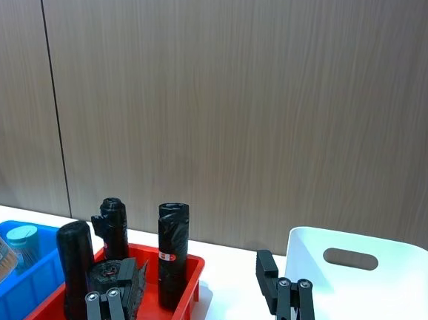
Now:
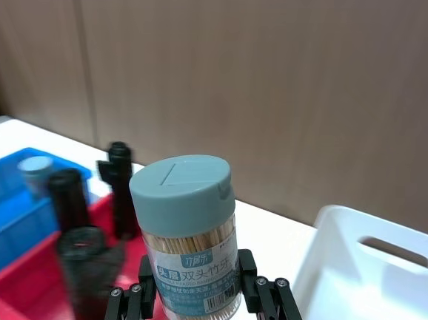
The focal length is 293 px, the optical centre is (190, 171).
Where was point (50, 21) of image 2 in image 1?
[27, 107]
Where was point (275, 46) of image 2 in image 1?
[228, 111]
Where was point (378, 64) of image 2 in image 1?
[303, 118]
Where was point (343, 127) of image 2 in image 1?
[289, 166]
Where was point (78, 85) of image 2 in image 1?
[53, 160]
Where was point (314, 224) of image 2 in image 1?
[283, 252]
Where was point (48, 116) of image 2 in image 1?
[18, 193]
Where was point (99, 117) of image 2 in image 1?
[74, 188]
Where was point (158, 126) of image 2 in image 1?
[133, 188]
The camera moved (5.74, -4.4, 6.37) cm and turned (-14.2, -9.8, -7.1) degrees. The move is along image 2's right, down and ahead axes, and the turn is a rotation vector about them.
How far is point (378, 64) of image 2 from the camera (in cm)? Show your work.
In image 1: (303, 118)
Lens distortion: small
With the camera's turn undone = (303, 118) rotated by (14.2, 9.8, 7.1) degrees = (389, 50)
Disparity in y = 50 - 64 = -14 px
Pixels from centre = 50 - 171 = -121 px
Depth = (focal length × move down - pixels from centre × move ahead) / disparity = (293 × (-4.4) - (-121) × 6.37) / (-14) = (-1289.2 - (-770.77)) / (-14) = -518.43 / (-14) = 37.0 cm
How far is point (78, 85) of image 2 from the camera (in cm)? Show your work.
In image 1: (53, 160)
Lens distortion: small
With the camera's turn undone = (53, 160) rotated by (14.2, 9.8, 7.1) degrees = (112, 74)
Disparity in x = 112 - 78 = 34 px
Pixels from centre = 112 - 190 = -78 px
Depth = (focal length × move right - pixels from centre × move ahead) / disparity = (293 × 5.74 - (-78) × 6.37) / 34 = (1681.82 - (-496.86)) / 34 = 2178.68 / 34 = 64.1 cm
